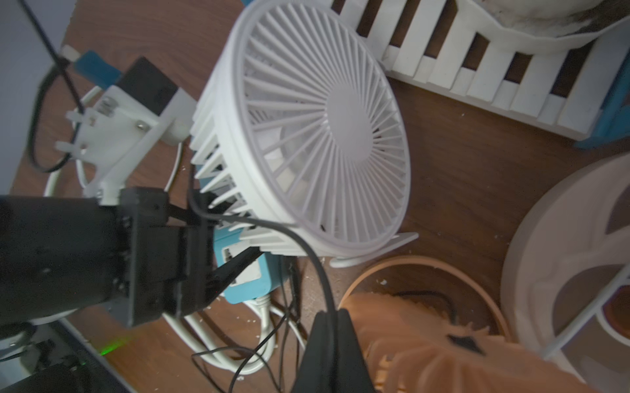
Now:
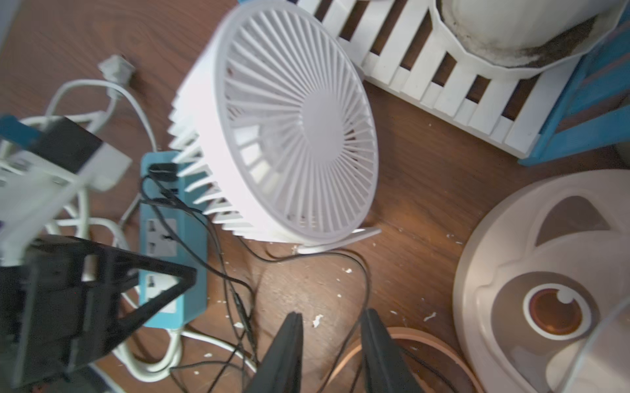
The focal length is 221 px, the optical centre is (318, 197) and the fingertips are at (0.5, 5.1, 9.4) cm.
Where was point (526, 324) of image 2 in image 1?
[601, 329]
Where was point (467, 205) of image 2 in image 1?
[513, 199]
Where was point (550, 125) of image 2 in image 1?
[615, 98]
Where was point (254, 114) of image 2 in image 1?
[276, 117]
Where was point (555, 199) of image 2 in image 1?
[627, 179]
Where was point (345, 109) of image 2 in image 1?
[370, 104]
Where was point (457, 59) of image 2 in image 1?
[490, 38]
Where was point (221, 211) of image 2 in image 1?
[247, 226]
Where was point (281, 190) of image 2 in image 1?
[309, 199]
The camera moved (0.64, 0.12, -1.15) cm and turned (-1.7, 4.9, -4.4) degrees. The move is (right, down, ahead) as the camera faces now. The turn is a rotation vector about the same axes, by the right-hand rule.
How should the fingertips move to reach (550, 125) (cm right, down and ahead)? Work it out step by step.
Same point in image 1: (615, 98)
Lens distortion: small
Without the rotation = (615, 98) rotated by (1.7, -4.9, 4.4) degrees = (576, 121)
Shift in x = 576 - 550 = 26 px
Pixels from centre = 576 - 318 = 258 px
Depth = (focal length * move right - pixels from centre * move ahead) / shift = (221 * 0.64 - 258 * (-1.15)) / 26 = (141.44 - (-296.7)) / 26 = 438.14 / 26 = 16.9 cm
Right of the camera ≈ 17.8 cm
Down from the camera ≈ -5.1 cm
Offset = (right, down, depth) - fingertips = (17.8, -5.1, 16.9) - (0.5, 5.1, 9.4) = (17.3, -10.2, 7.5) cm
Between the fingers? no
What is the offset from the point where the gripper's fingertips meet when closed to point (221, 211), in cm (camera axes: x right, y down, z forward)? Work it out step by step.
Same point in image 1: (247, 226)
Lens distortion: small
Without the rotation = (247, 226) rotated by (1.7, -4.9, 4.4) degrees = (224, 214)
Shift in x = 224 - 221 = 3 px, too small to triangulate
Depth by eye ≈ 12.7 cm
Right of the camera = (x - centre x) * depth / focal length = (221 - 318) * 12.7 / 221 = -5.6 cm
Down from the camera = (y - centre y) * depth / focal length = (211 - 197) * 12.7 / 221 = 0.8 cm
Offset = (right, down, depth) - fingertips = (-5.6, 0.8, 12.7) - (0.5, 5.1, 9.4) = (-6.1, -4.3, 3.3) cm
Between the fingers? no
